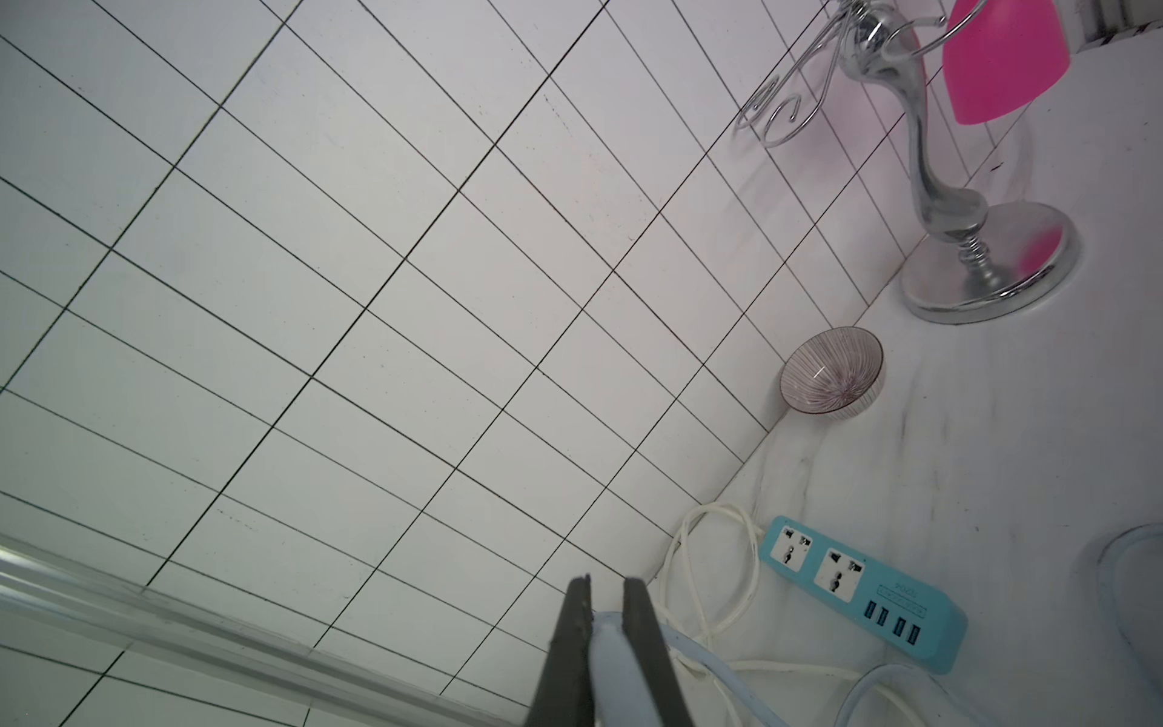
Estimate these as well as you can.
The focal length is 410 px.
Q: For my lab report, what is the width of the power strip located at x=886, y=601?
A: roughly 1.9 inches
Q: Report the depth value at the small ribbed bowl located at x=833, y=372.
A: roughly 19.0 inches
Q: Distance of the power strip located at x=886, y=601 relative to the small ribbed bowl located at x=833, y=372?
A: roughly 9.5 inches
